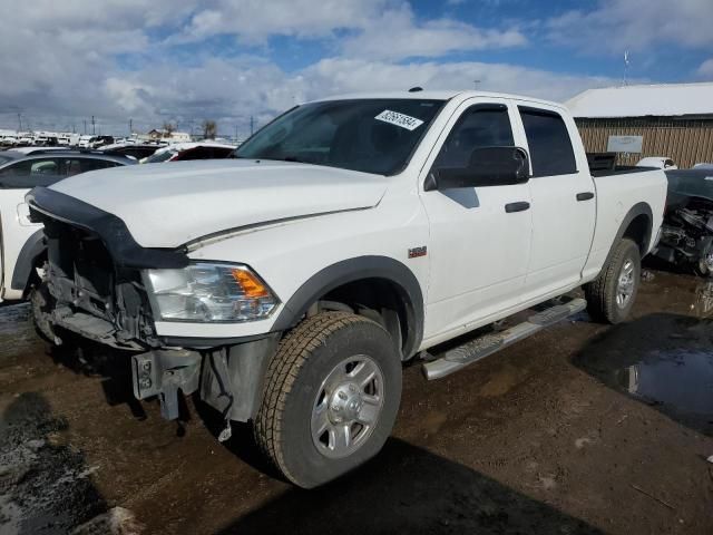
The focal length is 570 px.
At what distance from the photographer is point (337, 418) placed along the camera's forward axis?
2.86 metres

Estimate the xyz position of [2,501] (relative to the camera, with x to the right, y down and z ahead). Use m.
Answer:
(-1.71, 1.13, 2.77)

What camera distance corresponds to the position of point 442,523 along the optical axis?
2.67 meters

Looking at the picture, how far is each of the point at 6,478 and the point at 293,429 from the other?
1.59m

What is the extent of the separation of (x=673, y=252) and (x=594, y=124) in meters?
31.7

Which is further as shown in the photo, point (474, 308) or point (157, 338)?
point (474, 308)

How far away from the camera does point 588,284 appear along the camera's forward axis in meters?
5.54

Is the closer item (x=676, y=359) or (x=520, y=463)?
(x=520, y=463)

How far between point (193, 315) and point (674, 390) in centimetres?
367

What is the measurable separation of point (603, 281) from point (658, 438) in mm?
2153

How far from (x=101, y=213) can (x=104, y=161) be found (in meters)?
5.89

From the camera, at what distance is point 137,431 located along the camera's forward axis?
136 inches

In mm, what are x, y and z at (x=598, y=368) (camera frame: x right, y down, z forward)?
(1978, 823, 4680)

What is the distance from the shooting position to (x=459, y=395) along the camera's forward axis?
4070 millimetres

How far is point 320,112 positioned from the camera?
13.5 feet

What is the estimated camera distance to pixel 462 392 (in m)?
4.11

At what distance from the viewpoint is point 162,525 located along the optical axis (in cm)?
262

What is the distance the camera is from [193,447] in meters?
3.29

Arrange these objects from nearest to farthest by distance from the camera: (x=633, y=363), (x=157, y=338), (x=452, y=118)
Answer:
(x=157, y=338)
(x=452, y=118)
(x=633, y=363)

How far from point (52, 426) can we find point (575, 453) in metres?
3.14

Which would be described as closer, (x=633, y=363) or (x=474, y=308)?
(x=474, y=308)

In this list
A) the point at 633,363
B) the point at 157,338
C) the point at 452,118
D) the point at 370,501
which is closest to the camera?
the point at 157,338

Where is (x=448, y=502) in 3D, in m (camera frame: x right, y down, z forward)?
(0.45, 1.15, 2.82)
